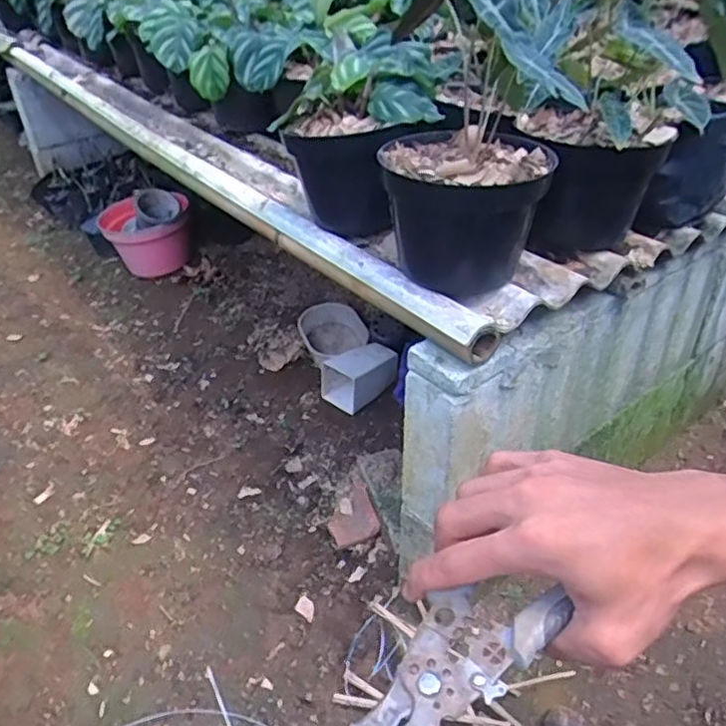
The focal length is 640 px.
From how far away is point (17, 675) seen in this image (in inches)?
31.96

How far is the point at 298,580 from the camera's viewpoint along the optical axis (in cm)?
92.5

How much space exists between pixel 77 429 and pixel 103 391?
11.4cm

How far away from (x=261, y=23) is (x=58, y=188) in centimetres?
108.2

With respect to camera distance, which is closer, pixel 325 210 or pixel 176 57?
pixel 325 210

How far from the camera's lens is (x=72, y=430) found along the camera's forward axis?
47.05 inches

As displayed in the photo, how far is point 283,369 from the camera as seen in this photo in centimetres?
131.1

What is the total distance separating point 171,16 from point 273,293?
0.626 meters

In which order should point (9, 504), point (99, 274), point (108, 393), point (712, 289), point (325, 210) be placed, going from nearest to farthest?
point (325, 210)
point (712, 289)
point (9, 504)
point (108, 393)
point (99, 274)

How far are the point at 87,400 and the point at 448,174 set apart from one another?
3.085 feet

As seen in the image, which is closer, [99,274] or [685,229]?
[685,229]

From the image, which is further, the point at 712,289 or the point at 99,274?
the point at 99,274

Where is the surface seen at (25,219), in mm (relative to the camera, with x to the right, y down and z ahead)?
(-1089, -462, 2050)

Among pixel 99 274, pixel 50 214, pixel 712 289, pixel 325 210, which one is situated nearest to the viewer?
pixel 325 210

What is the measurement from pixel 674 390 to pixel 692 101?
1.464 ft

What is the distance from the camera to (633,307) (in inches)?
31.29

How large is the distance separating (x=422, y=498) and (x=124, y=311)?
106.5 centimetres

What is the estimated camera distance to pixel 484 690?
0.307 m

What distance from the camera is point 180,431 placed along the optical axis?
1.188 m

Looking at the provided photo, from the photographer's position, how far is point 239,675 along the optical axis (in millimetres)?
819

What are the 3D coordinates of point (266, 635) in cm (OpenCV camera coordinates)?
(-13.0, 36.9, 86.1)

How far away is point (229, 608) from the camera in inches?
35.03

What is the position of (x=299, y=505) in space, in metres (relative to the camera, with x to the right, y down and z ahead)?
(-0.103, 0.231, 1.037)
